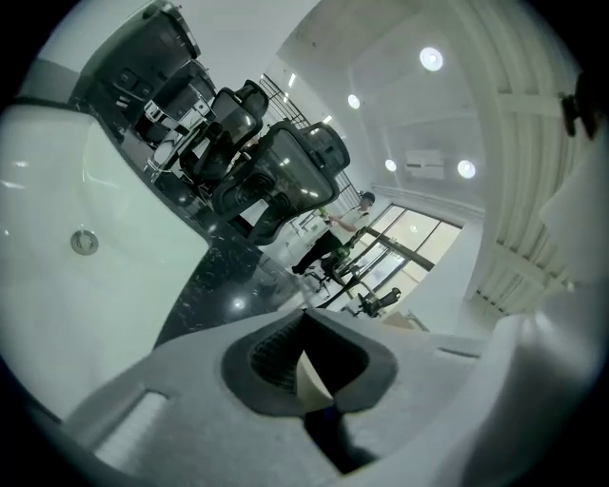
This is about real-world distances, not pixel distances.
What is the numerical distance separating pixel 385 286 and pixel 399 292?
1.638m

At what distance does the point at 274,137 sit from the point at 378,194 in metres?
6.752

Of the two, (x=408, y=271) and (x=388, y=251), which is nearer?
(x=408, y=271)

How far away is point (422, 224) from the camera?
14.318 feet

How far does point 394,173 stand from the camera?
16.244 ft

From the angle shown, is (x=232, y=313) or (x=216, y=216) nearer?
(x=232, y=313)

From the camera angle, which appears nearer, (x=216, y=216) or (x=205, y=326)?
(x=205, y=326)

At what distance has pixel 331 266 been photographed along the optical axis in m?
2.649

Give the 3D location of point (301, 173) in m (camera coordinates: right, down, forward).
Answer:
(-0.015, -0.355, 0.712)

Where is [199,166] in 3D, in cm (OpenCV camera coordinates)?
(-76.6, -54.5, 84.7)

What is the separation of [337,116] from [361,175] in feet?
8.597

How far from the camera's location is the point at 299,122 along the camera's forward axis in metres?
4.516

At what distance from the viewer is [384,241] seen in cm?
489.8

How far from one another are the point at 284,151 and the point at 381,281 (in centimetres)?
477.2

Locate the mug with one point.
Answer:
[311,382]

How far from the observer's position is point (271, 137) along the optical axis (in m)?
0.596

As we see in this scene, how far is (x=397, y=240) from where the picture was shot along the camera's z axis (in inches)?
184.39

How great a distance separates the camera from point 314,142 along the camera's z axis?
0.626m
